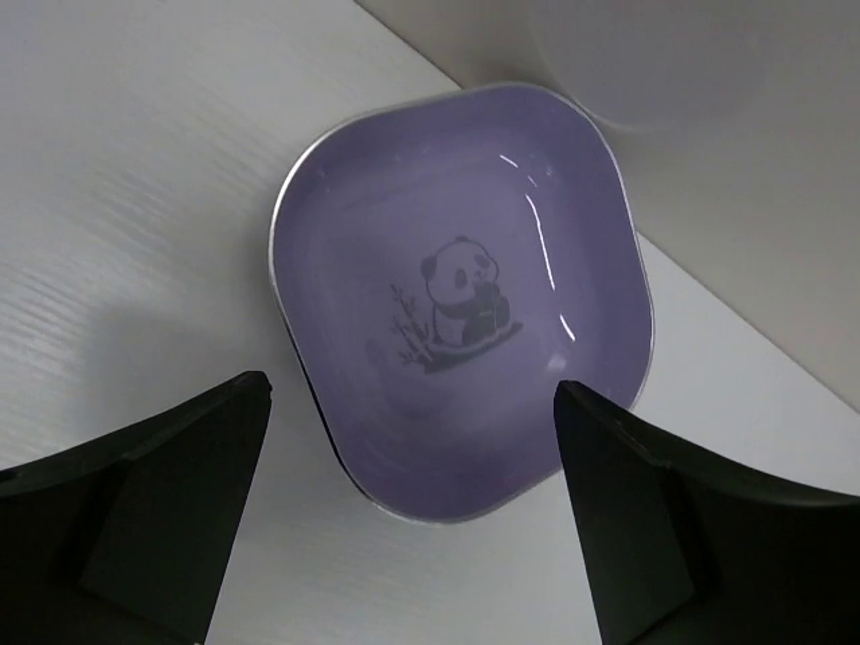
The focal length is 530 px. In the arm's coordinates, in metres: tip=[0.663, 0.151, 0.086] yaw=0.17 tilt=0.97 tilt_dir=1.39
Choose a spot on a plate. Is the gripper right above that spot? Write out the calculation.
Plate: at (454, 262)
Going straight down, the gripper lands at: (350, 371)
Gap right in the picture ≈ 0.042 m
Gap up in the picture ≈ 0.044 m
Picture right, in the arm's axes = (cos(yaw), sin(yaw)) = (cos(0.17), sin(0.17)) = (0.986, 0.169)
Picture up, in the arm's axes = (-sin(yaw), cos(yaw)) = (-0.169, 0.986)
Move = gap right × picture right + gap up × picture up = 0.042 × (0.986, 0.169) + 0.044 × (-0.169, 0.986) = (0.034, 0.050) m
Target = tip + move = (0.663, 0.151) + (0.034, 0.050) = (0.697, 0.201) m
Length of the move = √(0.034² + 0.050²) = 0.060 m
Lined up (within 0.02 m)? 0.060 ≥ 0.02, so no
